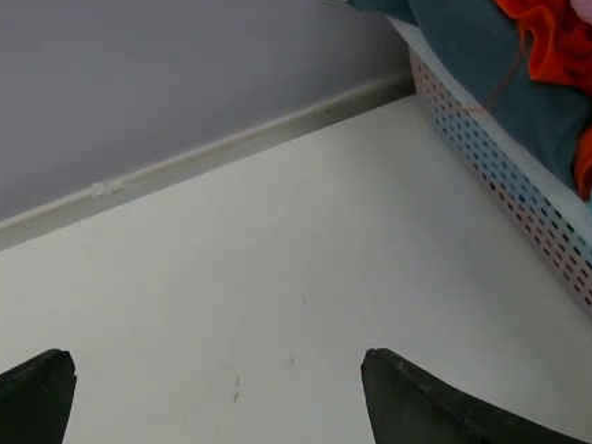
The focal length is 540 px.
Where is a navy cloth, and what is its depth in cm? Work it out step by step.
Location: (473, 39)
Opposite edges: (459, 79), (509, 20)
Size in pixels = sqrt((509 - 459)^2 + (79 - 20)^2) = 77 px
Physical size ≈ 4.2 cm
Depth = focal length * physical size / size in pixels = 540 * 4.2 / 77 = 29.5 cm
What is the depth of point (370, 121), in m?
0.456
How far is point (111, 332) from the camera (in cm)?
39.5
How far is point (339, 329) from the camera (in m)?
0.374
